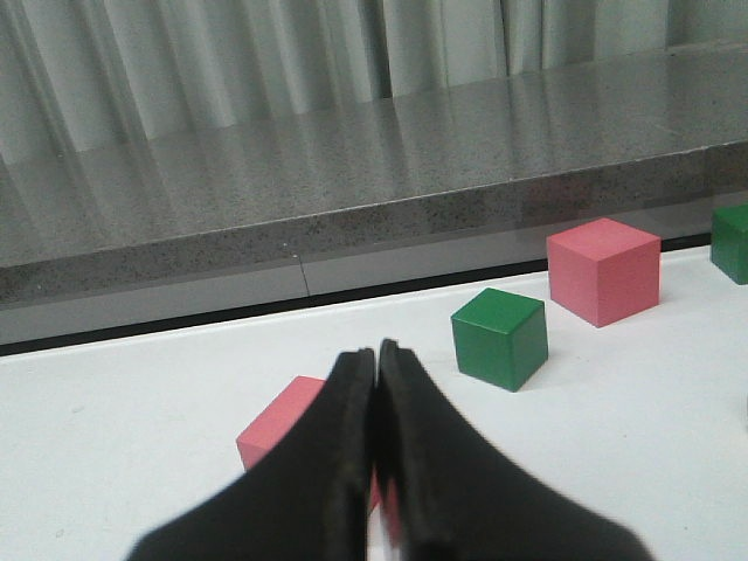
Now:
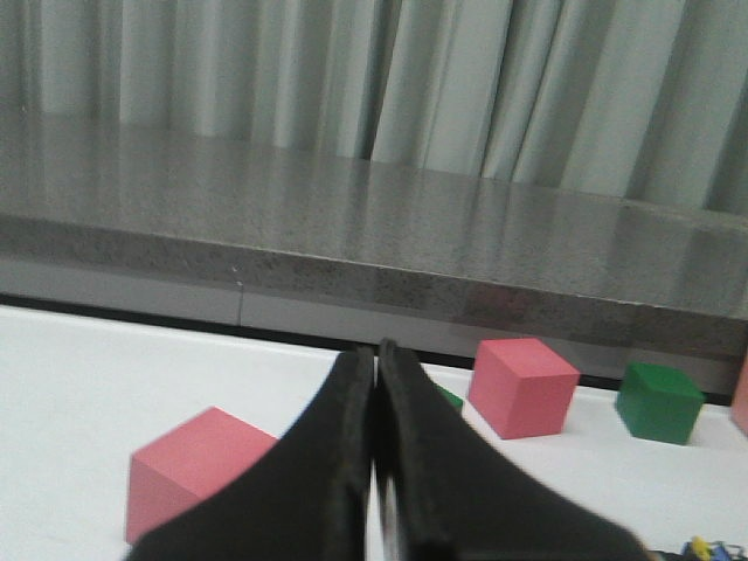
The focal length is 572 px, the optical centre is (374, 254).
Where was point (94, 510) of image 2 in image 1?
hidden
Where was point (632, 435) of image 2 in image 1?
[738, 283]
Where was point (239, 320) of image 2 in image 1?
[308, 291]
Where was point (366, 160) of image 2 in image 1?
[387, 98]
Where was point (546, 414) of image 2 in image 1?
[637, 289]
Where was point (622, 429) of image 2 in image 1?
[725, 281]
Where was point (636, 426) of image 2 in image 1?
[740, 273]
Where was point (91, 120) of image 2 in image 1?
[122, 149]
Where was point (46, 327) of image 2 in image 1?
[137, 348]
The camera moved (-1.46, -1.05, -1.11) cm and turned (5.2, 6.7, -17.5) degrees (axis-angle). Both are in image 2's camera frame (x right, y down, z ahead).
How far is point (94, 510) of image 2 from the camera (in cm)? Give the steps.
Match in image 1: hidden, so can't triangulate
Estimated depth ≈ 34.2 cm
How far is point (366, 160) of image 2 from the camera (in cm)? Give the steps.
Match in image 1: (387, 98)
Lens distortion: small
With the camera's turn undone = (387, 98) rotated by (-5.2, -6.7, 17.5) degrees = (359, 153)
Disparity in x = 359 - 366 = -7 px, too small to triangulate
Estimated depth ≈ 114.1 cm
